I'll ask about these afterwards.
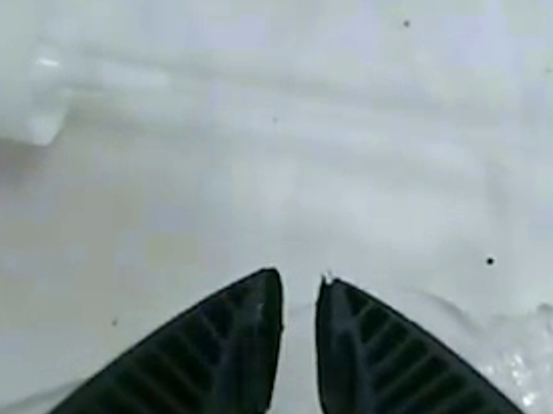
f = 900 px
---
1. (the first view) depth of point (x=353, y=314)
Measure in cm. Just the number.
12.8
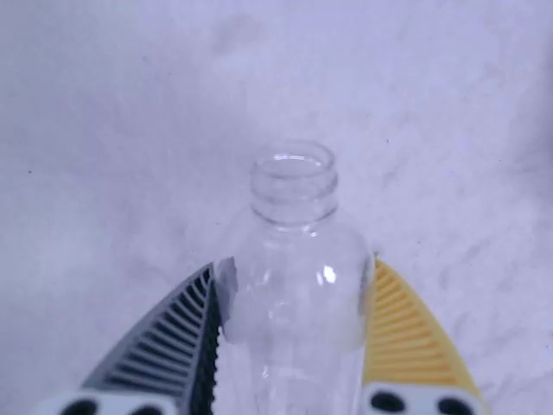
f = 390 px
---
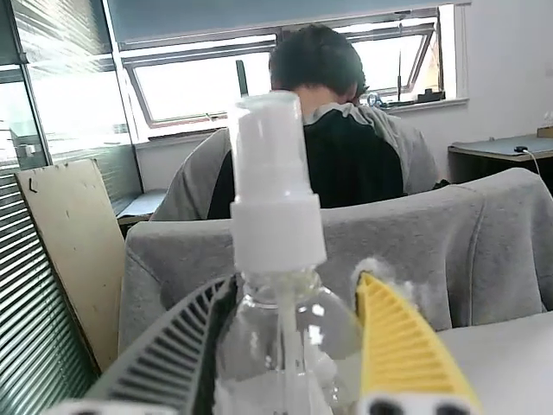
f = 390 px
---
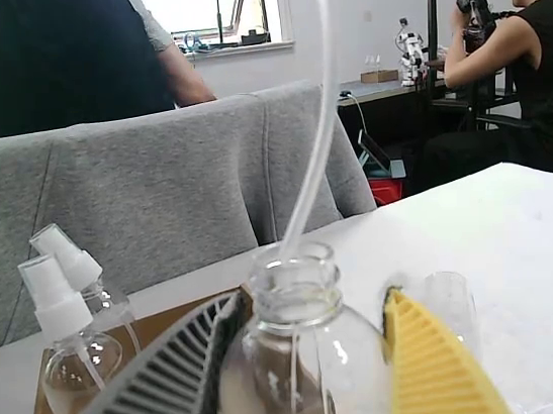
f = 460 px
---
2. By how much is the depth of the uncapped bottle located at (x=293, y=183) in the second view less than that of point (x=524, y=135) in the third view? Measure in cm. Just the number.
250.3
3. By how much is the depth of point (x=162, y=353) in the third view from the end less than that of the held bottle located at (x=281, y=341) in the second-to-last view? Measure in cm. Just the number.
3.7
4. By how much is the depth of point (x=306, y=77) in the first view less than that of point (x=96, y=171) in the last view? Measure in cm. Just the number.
29.7
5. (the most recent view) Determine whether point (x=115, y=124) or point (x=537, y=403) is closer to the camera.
point (x=537, y=403)
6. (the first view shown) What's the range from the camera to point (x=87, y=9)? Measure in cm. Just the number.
16.1
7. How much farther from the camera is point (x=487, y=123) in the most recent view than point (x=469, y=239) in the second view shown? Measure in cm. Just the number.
191.8
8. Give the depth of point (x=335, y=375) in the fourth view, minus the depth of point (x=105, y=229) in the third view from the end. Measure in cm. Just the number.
-6.4
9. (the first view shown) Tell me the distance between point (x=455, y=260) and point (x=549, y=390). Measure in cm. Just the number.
3.0
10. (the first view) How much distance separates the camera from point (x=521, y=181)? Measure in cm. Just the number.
16.3
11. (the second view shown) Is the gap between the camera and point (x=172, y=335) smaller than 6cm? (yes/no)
no
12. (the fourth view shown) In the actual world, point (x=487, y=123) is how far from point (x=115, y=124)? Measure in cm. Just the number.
200.1
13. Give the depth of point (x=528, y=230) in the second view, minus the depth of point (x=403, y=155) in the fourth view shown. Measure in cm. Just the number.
-218.9
